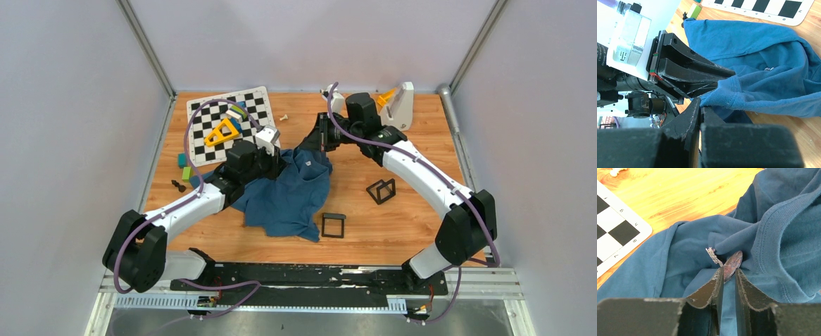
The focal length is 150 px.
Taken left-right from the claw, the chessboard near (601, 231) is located 22 cm left.
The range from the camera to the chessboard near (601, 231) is 26 cm.
